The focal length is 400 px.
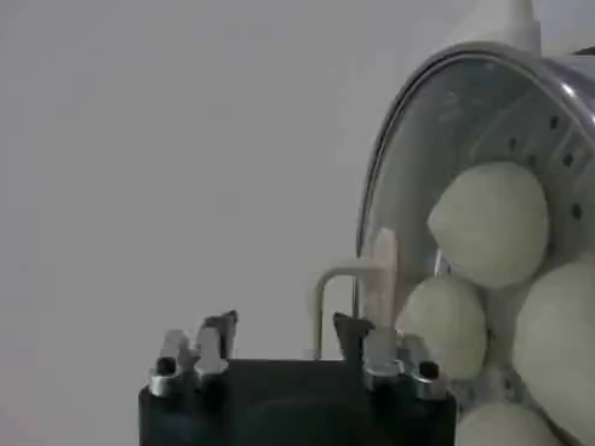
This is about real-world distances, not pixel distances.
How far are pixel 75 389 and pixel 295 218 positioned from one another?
1.329ft

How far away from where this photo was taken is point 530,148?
0.246m

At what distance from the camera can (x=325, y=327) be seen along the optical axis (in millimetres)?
572

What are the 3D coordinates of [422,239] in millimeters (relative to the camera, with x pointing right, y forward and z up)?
(102, 338, -14)

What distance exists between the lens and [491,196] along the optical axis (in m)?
0.237

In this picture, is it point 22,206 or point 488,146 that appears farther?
point 22,206

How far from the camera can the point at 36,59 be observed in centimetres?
49.2

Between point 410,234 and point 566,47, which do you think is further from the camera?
point 566,47

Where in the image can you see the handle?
(379, 276)

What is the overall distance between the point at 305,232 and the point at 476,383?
30.5 centimetres

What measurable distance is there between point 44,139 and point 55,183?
59mm

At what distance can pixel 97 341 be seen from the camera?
1.802 feet

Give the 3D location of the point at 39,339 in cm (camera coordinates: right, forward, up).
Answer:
(-37.0, 54.2, -16.8)

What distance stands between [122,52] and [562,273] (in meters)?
0.516

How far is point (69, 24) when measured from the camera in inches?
19.21

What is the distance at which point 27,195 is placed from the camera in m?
0.515

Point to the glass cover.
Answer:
(415, 146)

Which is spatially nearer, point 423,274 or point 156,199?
point 423,274

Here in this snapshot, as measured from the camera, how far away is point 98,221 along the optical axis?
20.73 inches
